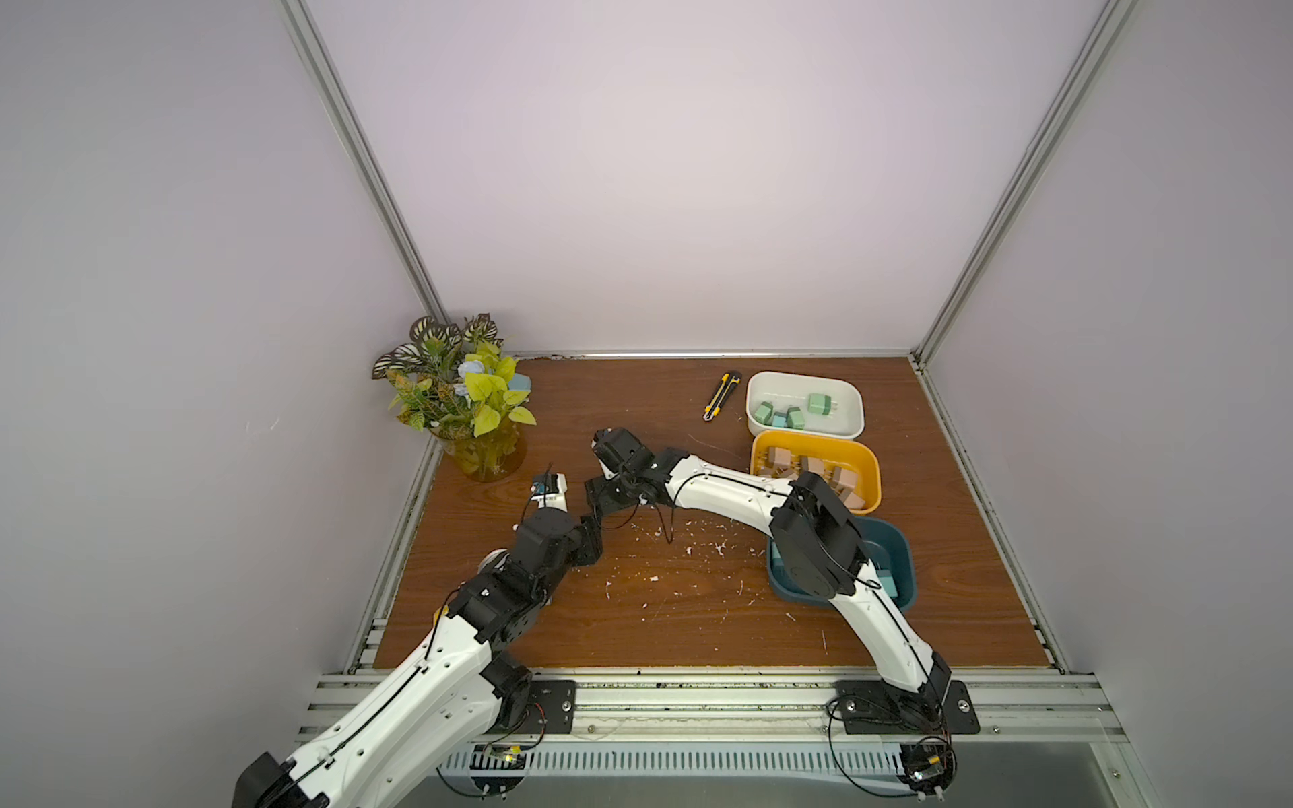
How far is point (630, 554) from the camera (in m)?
0.908
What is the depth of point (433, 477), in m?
1.029
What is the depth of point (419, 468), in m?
1.092
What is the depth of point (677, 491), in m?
0.673
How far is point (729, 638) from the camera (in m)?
0.813
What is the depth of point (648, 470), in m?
0.718
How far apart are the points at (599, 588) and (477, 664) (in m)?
0.351
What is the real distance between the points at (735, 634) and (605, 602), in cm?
22.8
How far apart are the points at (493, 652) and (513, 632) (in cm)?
2.8
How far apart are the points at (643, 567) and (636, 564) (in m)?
0.014
